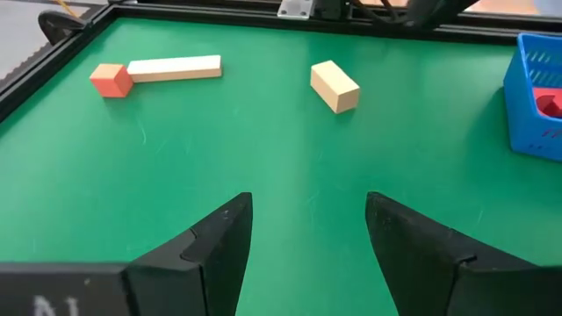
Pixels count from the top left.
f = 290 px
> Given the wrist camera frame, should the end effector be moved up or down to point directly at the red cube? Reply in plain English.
It has to go up to point at the red cube.
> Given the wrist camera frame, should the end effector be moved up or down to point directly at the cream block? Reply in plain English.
It has to go up to point at the cream block.
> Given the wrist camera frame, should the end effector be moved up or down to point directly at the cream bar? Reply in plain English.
It has to go up to point at the cream bar.
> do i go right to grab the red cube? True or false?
false
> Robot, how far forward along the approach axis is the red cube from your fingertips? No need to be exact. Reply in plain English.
Something like 25 cm.
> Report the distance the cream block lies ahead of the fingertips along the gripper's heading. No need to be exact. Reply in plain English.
23 cm from the fingertips.
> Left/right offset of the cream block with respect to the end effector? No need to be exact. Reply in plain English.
Approximately 5 cm right.
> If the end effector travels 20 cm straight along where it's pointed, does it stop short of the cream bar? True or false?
true
